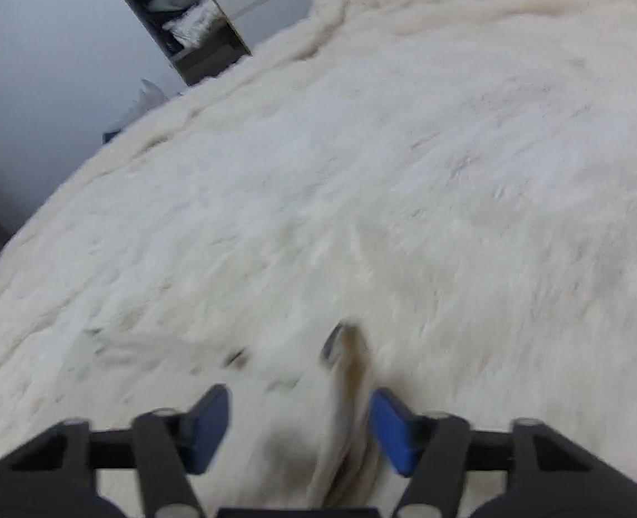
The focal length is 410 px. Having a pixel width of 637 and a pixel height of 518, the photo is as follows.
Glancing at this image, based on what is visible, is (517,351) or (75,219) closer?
(517,351)

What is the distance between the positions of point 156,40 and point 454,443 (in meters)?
2.221

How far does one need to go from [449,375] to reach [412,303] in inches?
1.86

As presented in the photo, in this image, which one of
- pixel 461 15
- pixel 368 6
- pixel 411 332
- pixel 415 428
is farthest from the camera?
pixel 368 6

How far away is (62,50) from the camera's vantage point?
1773 millimetres

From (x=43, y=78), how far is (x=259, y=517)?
8.534 feet

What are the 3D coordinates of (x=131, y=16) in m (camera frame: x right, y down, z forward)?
(-0.957, -1.315, 1.759)

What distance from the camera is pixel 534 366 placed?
15.2cm

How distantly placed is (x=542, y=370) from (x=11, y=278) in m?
1.099

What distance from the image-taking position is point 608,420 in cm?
11.9

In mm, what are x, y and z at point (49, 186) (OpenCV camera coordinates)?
(-1658, -499, 2170)

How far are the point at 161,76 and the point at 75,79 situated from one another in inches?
20.39

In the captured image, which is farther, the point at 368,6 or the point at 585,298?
the point at 368,6

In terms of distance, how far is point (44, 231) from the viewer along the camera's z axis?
3.044 ft

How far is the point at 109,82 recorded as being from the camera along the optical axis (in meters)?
1.938

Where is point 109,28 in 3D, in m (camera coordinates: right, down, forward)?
(-1.084, -1.275, 1.770)

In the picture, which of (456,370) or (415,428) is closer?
(415,428)

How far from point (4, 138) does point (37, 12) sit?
2.676 ft

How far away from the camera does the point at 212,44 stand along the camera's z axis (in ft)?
5.959

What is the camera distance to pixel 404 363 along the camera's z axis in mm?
182

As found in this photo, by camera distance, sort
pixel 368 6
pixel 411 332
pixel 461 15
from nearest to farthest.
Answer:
pixel 411 332
pixel 461 15
pixel 368 6

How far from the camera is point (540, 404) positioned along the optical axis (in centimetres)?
13.9

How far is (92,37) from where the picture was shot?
177.6cm
